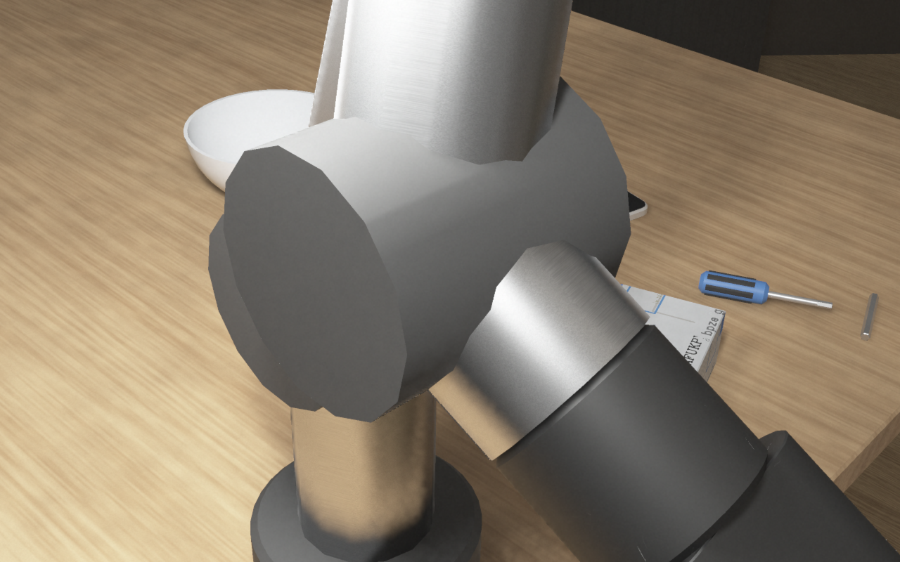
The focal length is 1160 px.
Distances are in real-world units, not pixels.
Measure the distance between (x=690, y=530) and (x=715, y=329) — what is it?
15.95 inches

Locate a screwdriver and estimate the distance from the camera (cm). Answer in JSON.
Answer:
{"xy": [747, 290], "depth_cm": 82.4}

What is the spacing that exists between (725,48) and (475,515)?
2.250 m

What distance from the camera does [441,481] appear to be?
0.625m

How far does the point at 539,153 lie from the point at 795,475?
0.431ft

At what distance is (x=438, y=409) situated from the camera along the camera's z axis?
72.9 centimetres

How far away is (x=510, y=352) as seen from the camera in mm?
349

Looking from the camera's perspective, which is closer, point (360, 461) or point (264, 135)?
point (360, 461)

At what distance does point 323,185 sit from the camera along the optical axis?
32.9 cm

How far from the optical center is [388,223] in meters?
0.325

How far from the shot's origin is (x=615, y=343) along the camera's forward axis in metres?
0.352

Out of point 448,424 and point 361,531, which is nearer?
point 361,531

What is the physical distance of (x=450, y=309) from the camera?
33.8 cm

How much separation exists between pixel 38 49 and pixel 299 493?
78.4 centimetres

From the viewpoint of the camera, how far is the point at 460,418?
1.208ft

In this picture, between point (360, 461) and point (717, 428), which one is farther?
point (360, 461)

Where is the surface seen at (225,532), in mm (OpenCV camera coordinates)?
(-124, 139, 639)

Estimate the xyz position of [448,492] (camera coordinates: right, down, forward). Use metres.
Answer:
(-0.001, 0.113, 0.619)
